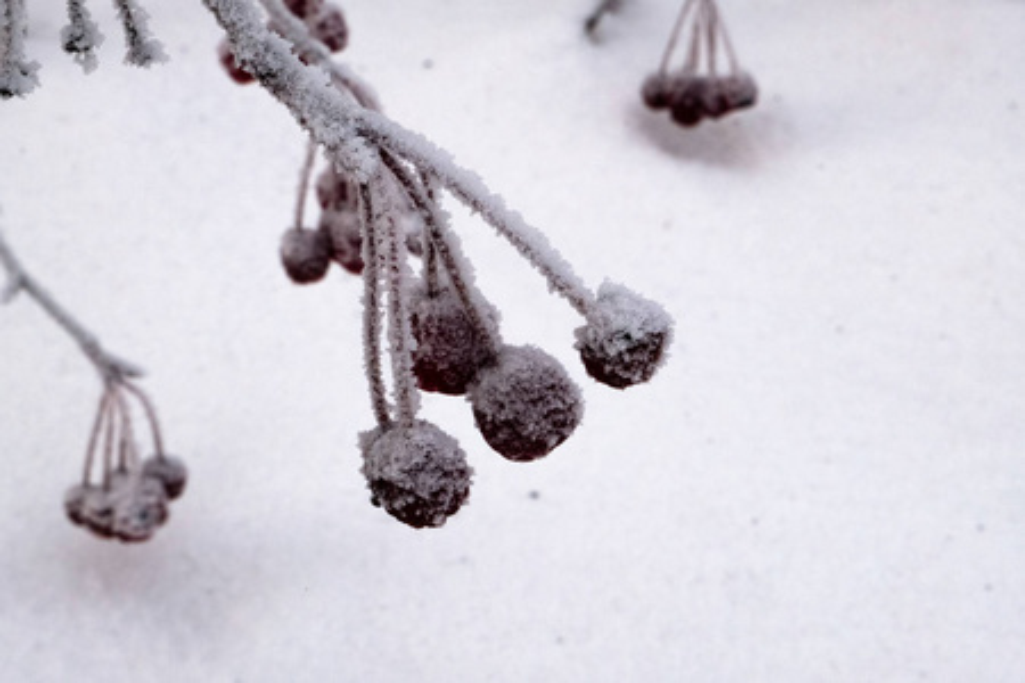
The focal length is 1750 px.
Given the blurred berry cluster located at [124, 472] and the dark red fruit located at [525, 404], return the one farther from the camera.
the blurred berry cluster
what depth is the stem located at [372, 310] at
~0.156 meters
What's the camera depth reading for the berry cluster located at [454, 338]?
~0.172 meters
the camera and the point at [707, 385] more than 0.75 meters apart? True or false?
false
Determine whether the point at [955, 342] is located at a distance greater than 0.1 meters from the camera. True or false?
true
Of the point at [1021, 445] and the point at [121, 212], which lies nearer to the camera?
the point at [1021, 445]
